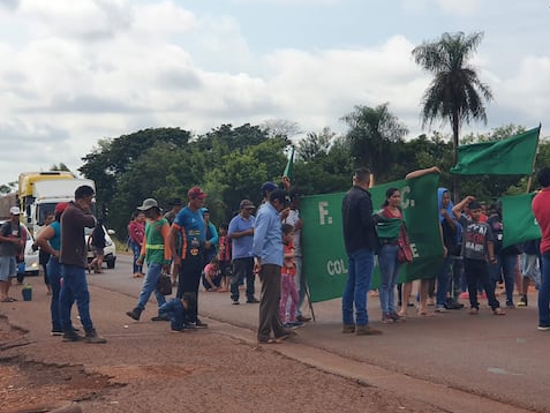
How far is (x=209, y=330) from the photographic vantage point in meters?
12.3

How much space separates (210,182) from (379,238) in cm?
5112

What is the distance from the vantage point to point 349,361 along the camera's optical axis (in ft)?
31.0

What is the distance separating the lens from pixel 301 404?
284 inches

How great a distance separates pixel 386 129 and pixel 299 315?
146ft

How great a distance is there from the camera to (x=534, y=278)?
47.4ft

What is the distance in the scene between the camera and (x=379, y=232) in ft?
40.2

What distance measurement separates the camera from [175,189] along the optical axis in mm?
65892

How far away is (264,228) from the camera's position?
1094 centimetres

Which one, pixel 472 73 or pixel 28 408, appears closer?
pixel 28 408

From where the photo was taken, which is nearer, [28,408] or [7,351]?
[28,408]

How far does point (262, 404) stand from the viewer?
726 cm

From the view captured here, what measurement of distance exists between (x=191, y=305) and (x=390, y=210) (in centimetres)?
290

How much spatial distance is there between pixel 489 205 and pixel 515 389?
10946 millimetres

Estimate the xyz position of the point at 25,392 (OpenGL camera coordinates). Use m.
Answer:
(-2.31, -1.73, -8.63)

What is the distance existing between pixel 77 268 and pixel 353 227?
11.2ft

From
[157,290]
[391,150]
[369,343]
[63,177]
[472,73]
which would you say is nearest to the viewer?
[369,343]

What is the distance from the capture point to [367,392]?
7.57m

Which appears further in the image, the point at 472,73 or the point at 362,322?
the point at 472,73

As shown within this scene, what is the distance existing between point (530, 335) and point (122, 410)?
5.59m

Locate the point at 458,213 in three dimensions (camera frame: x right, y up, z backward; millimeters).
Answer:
(2682, -110, -13719)

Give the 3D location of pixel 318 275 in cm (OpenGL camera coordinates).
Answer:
(60, -94, -1278)

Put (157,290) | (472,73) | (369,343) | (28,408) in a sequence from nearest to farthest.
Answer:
(28,408) < (369,343) < (157,290) < (472,73)
